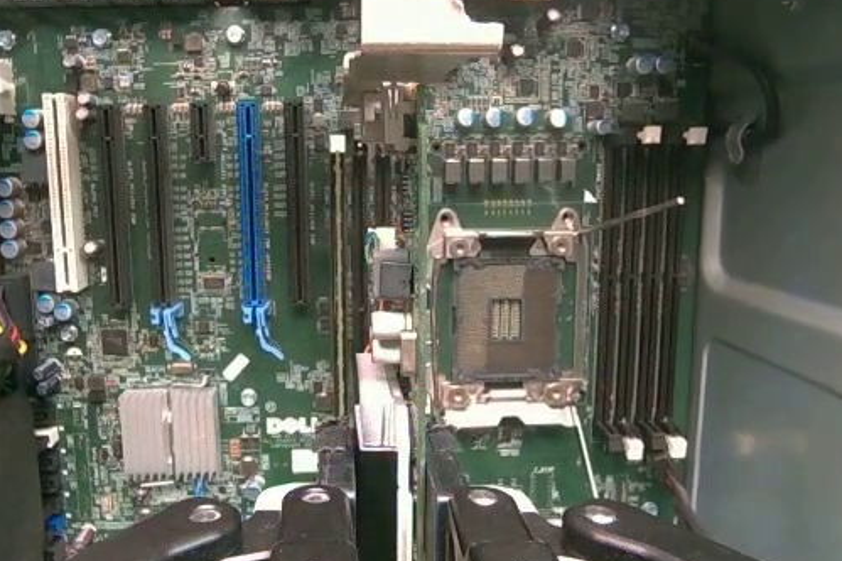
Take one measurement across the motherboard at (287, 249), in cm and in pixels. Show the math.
Actual span ≈ 31.6 cm
Opposite edges: (9, 263), (695, 230)
Apparent span = √((695 − 9)² + (263 − 230)²) = 687 px
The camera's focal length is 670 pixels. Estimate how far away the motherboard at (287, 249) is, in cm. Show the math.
Depth = focal length × actual span / apparent span = 670 × 31.6 / 687 = 30.8 cm
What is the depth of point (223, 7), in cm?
29.0
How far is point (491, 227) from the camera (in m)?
0.304
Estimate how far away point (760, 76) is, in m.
0.261
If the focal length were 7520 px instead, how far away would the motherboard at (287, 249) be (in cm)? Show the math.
Depth = focal length × actual span / apparent span = 7520 × 31.6 / 687 = 345.9 cm
